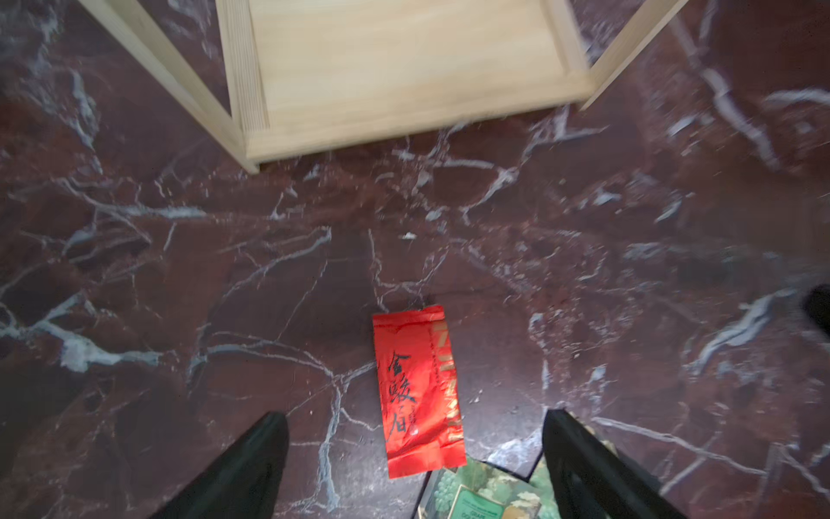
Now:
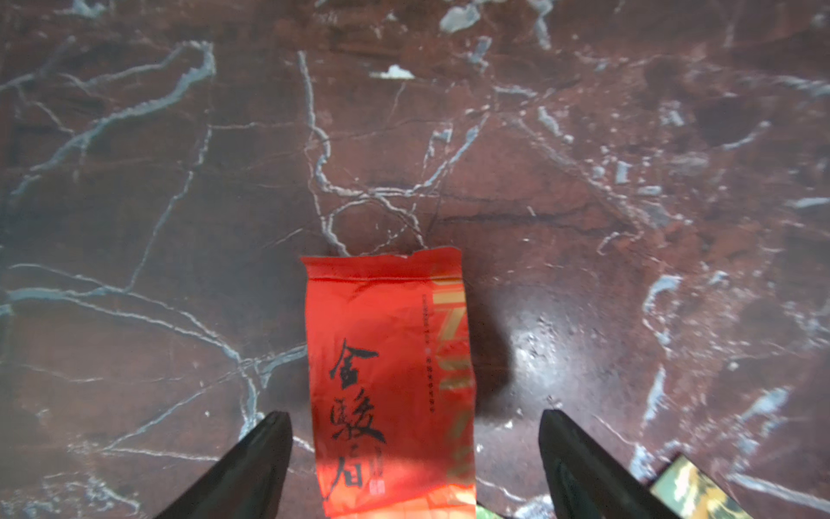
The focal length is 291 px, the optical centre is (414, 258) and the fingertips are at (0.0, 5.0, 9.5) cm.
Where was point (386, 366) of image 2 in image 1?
[414, 362]
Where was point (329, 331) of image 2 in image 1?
[386, 348]
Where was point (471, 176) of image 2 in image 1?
[443, 275]
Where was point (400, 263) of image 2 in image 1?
[417, 314]
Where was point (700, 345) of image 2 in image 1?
[559, 346]
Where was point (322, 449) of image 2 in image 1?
[385, 409]
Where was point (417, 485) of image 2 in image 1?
[433, 429]
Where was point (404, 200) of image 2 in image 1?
[415, 287]
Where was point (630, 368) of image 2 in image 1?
[529, 362]
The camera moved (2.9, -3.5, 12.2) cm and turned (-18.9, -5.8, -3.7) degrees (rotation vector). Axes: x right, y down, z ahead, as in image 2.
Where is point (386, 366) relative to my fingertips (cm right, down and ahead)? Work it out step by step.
Match in image 1: (414, 362)
Lens distortion: small
Without the rotation = (414, 362) rotated by (18.9, 5.8, 3.7) degrees = (440, 263)
Parallax in y = 263 - 366 = -103 px
Pixels from centre = 263 - 258 = 5 px
Depth = (focal length * move down - pixels from centre * move ahead) / parallax = (291 * (-3.5) - 5 * 12.2) / (-103) = (-1018.5 - 61) / (-103) = -1079.5 / (-103) = 10.5 cm
Right of the camera: about -1.0 cm
Down from the camera: about 3.6 cm
From the fingertips = (right, down, depth) - fingertips = (-1.0, 3.6, 10.5) - (0.0, 5.0, 9.5) = (-1.0, -1.4, 1.0) cm
Would closing now pinch that exact spot? no
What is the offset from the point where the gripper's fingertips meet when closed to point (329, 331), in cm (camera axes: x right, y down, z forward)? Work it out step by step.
Match in image 1: (386, 348)
Lens distortion: small
Without the rotation = (386, 348) rotated by (18.9, 5.8, 3.7) degrees = (414, 248)
Parallax in x = 414 - 329 = 85 px
Pixels from centre = 414 - 414 = 0 px
Depth = (focal length * move right - pixels from centre * move ahead) / parallax = (291 * 2.9 - 0 * 12.2) / 85 = (843.9 - 0) / 85 = 843.9 / 85 = 9.9 cm
Right of the camera: about -2.9 cm
Down from the camera: about 2.3 cm
From the fingertips = (right, down, depth) - fingertips = (-2.9, 2.3, 9.9) - (0.0, 5.0, 9.5) = (-2.9, -2.7, 0.4) cm
Would closing now pinch that exact spot? no
